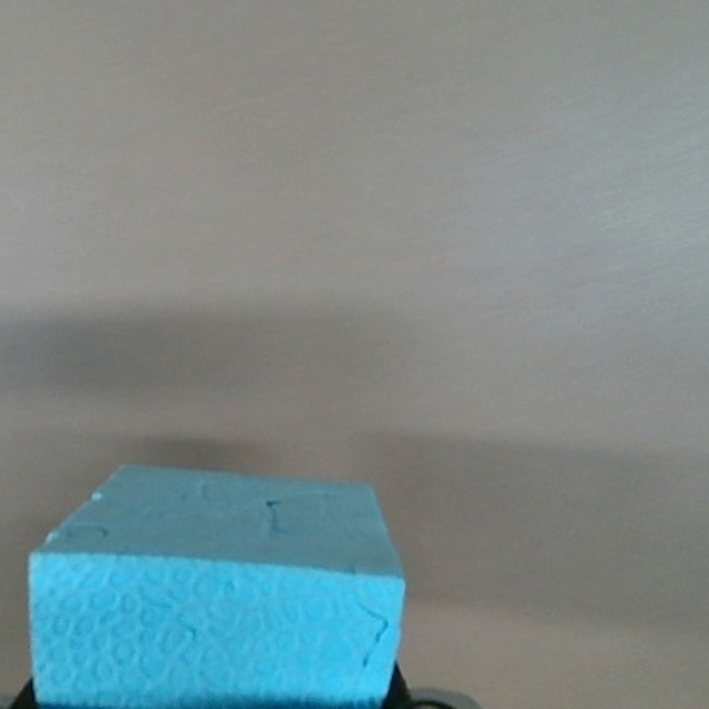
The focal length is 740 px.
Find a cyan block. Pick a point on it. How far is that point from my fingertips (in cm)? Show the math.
Where the fingertips would meet: pixel (225, 644), depth: about 16.4 cm
Cyan block: pixel (216, 612), depth: about 11.4 cm
Ahead = object depth - fingertip depth = 11.4 - 16.4 = -5.0 cm
Right of the fingertips: about 0.2 cm
Down from the fingertips: about -2.3 cm
Total distance = sqrt(ahead^2 + right^2 + down^2) = sqrt((-5.0)^2 + 0.2^2 + (-2.3)^2) = 5.5 cm
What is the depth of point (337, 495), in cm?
15.7
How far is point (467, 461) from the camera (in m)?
0.254
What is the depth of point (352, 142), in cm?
24.6
